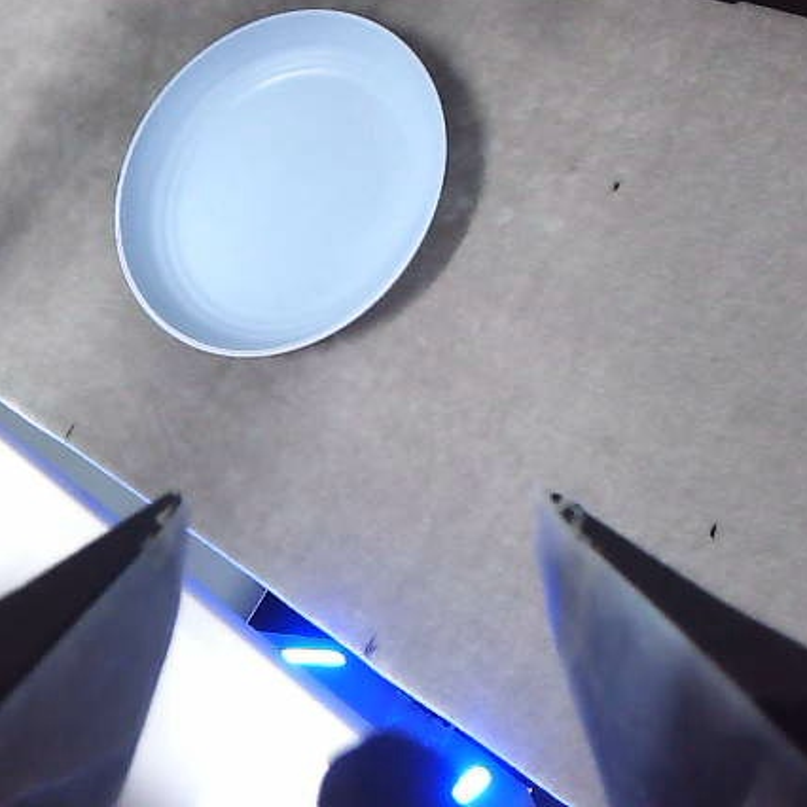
Compute the depth of the blue plate in camera coordinates. Measure in mm.
Answer:
484 mm
Compute the depth of the grey table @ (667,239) in camera coordinates. Measure in mm.
Answer:
398 mm
the blue plate how wide
Measure in mm.
Answer:
198 mm
